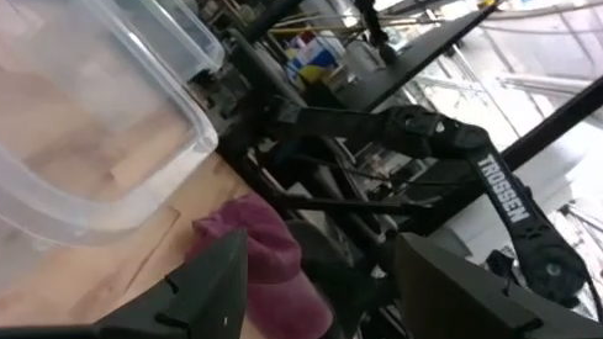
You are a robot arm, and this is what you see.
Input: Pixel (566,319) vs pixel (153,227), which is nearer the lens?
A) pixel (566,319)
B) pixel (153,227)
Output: A
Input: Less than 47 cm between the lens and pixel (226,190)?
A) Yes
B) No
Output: B
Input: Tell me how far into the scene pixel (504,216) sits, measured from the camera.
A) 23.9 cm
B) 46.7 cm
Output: B
